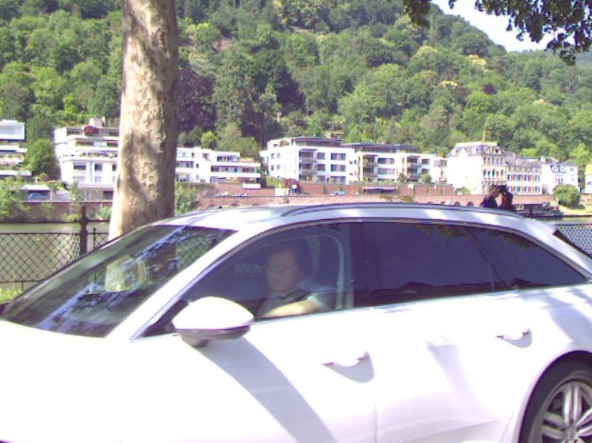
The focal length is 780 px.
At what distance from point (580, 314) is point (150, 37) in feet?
17.9

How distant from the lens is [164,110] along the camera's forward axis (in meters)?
8.13

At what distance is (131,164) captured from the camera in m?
8.04

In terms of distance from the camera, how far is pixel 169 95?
8179mm

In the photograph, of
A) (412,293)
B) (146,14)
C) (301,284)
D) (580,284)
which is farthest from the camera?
(146,14)

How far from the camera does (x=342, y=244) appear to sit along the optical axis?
3.49 meters

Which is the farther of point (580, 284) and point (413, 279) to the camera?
point (580, 284)

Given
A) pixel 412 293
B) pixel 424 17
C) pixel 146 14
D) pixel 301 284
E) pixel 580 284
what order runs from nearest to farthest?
pixel 301 284
pixel 412 293
pixel 580 284
pixel 146 14
pixel 424 17

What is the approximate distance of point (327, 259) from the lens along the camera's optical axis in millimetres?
3470

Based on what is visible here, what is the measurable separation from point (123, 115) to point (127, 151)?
0.37 m

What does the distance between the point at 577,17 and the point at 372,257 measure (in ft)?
60.4

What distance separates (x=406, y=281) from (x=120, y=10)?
208 inches

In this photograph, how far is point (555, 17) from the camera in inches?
817

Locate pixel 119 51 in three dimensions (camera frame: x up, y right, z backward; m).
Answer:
(1.72, -1.86, -8.04)

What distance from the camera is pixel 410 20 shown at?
20.2m

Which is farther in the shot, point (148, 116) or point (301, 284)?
point (148, 116)

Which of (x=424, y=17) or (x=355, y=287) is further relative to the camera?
(x=424, y=17)

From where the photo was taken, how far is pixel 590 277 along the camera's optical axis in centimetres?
422

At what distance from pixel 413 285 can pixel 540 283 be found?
0.69 metres

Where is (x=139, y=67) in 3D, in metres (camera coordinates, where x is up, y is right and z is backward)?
(1.54, -1.63, -7.98)

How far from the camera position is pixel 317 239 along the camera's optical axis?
11.1 ft

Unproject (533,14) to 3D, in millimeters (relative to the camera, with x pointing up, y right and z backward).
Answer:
(4931, 5859, -19344)

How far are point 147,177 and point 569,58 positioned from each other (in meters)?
19.1
